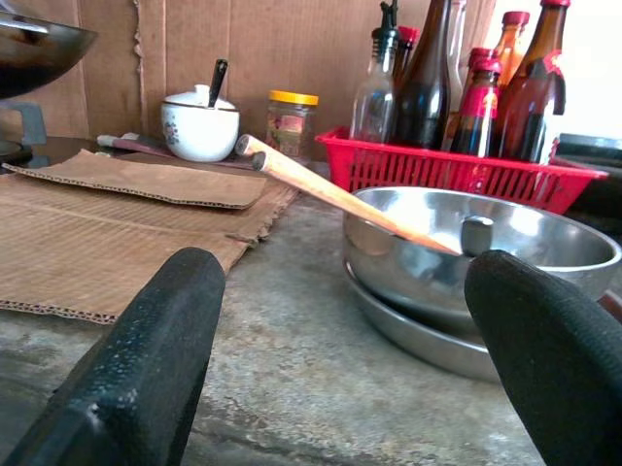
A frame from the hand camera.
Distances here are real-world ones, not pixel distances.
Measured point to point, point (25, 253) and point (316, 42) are 52 centimeters apart.
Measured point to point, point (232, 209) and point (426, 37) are 30 centimeters apart.
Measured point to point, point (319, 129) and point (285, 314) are 48 centimeters apart.
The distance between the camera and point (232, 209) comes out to 39 centimeters.
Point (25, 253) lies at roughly 26 centimeters from the camera.
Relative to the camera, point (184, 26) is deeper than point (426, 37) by 19 centimeters.
